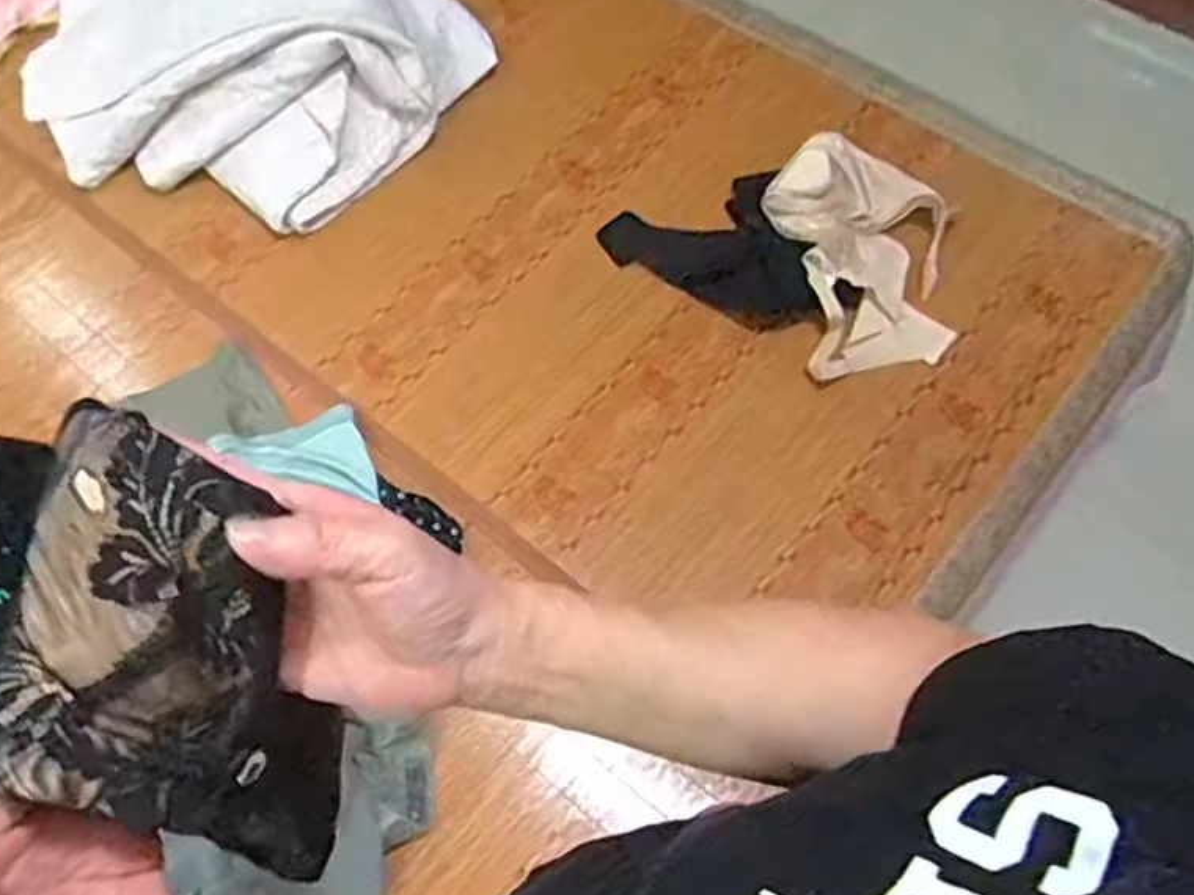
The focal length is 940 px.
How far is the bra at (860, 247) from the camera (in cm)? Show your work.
Endpoints: (830, 131), (830, 382)
Actual size ≈ 32.2 cm
Size in the image = 382 − 131 = 251 px
Depth = focal length × actual size ÷ size in the image = 940 × 32.2 ÷ 251 = 120.6 cm
